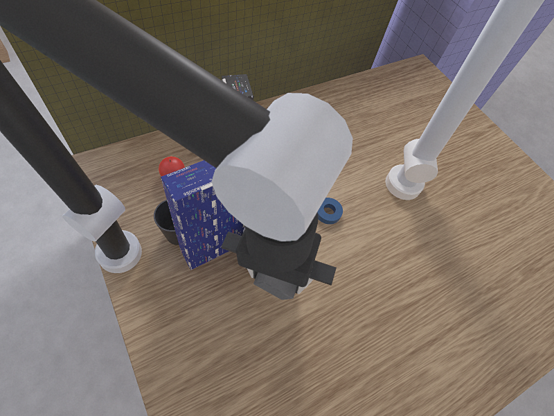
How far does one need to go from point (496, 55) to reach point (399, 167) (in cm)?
41.9

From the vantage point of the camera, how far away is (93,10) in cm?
25.2

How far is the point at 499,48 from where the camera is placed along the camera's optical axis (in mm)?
637

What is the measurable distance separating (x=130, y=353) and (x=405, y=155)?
31.35 inches

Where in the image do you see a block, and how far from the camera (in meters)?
(275, 286), 0.462 meters

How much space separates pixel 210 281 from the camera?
839 millimetres

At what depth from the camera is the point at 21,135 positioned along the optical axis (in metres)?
0.50

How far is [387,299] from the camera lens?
2.836 ft

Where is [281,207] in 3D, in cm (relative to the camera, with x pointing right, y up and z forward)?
(0.3, 0.0, 22.8)

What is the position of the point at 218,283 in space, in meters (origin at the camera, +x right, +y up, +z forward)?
(-0.135, -0.173, 0.838)

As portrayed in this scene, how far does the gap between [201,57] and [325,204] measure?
0.65 metres

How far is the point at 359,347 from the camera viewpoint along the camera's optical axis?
800 millimetres

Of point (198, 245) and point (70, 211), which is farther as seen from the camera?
point (198, 245)

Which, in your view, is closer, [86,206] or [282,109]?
[282,109]

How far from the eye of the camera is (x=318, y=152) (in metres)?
0.23

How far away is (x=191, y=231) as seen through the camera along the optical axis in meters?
0.70

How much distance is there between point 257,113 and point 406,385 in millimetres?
743

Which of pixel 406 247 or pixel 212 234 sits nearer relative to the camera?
pixel 212 234
